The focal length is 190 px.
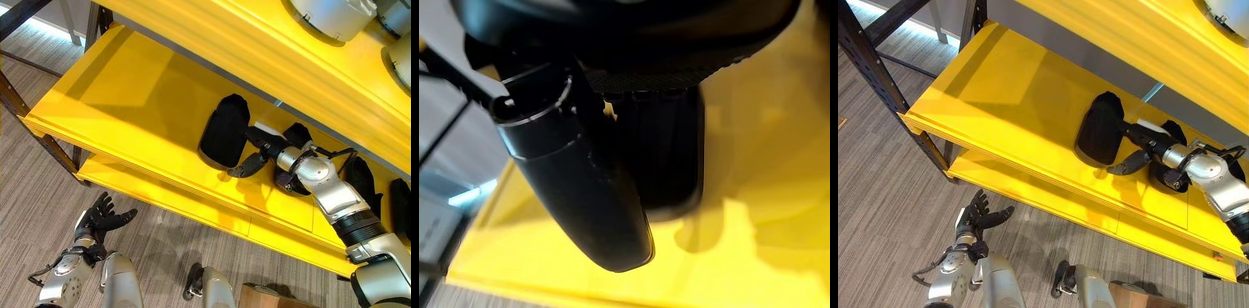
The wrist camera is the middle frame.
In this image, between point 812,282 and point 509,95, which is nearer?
point 509,95

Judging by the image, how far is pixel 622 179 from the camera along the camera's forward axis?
68 millimetres

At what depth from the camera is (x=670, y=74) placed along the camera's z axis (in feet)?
0.198

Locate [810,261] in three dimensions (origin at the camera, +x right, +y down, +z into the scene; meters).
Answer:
(0.151, 0.082, 0.152)

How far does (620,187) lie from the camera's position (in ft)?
0.220

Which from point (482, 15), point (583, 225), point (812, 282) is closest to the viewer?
point (482, 15)

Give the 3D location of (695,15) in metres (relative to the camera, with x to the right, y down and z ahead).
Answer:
(0.015, -0.031, 0.042)

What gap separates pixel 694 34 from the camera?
46 millimetres

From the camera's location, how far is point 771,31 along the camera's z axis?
4.7 cm

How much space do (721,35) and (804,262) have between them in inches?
7.87

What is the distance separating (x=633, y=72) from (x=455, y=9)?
1.77 inches

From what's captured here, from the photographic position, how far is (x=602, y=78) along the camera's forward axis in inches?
2.44

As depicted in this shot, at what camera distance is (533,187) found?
2.45 inches

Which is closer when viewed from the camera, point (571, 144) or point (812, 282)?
point (571, 144)

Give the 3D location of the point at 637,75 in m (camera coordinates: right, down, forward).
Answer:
(0.004, -0.026, 0.060)

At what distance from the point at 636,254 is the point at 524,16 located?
84 millimetres

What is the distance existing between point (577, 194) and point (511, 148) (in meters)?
0.023

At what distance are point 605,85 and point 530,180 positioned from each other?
0.041 m

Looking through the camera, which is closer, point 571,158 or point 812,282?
point 571,158

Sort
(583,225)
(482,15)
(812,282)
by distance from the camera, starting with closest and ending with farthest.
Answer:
(482,15) < (583,225) < (812,282)

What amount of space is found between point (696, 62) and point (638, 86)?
0.022 metres

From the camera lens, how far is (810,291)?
0.468 feet

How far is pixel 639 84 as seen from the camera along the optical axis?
69 millimetres
